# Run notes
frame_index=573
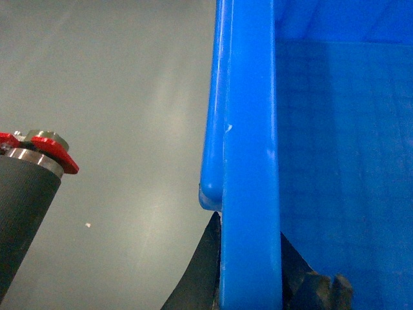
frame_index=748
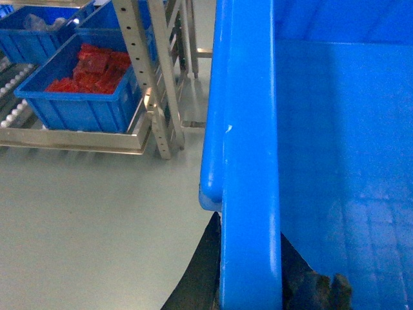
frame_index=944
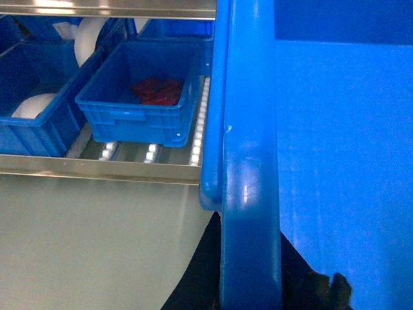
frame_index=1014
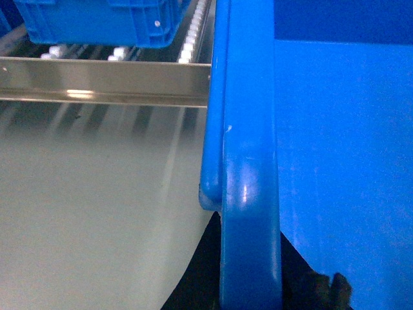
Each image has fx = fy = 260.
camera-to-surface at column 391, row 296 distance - 20.0 cm
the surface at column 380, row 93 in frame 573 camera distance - 25.9 cm
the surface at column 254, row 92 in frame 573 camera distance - 7.3 cm
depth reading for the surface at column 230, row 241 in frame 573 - 6.3 cm
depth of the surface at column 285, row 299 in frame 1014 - 6.1 cm
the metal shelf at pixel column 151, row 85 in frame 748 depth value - 91.6 cm
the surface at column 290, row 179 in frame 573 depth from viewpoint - 24.6 cm
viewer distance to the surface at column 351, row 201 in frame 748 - 22.5 cm
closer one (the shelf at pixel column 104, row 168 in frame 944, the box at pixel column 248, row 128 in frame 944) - the box
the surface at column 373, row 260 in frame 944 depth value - 21.4 cm
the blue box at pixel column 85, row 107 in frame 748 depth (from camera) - 90.1 cm
